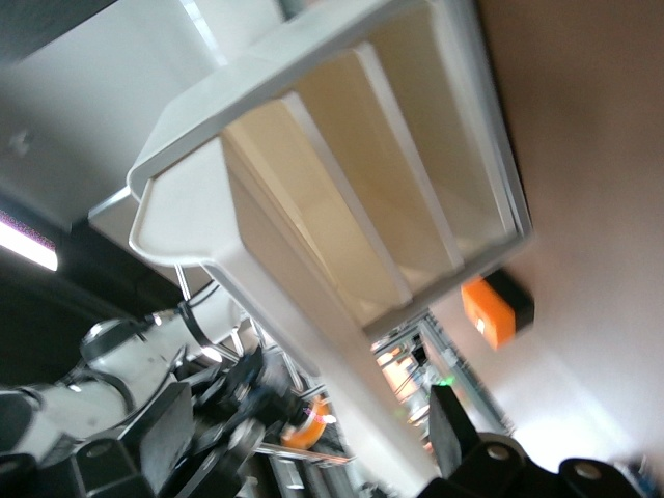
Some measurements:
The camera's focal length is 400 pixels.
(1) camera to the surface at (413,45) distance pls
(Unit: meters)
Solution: Close to 0.326 m.
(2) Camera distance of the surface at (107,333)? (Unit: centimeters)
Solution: Depth: 51.5 cm.
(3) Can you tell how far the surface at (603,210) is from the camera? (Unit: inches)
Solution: The camera is 12.0 in from the surface at (603,210).
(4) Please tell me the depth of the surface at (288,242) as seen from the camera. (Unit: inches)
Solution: Maybe 11.5 in.
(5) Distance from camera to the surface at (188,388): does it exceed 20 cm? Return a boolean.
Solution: False
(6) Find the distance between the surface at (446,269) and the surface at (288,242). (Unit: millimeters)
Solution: ~221 mm
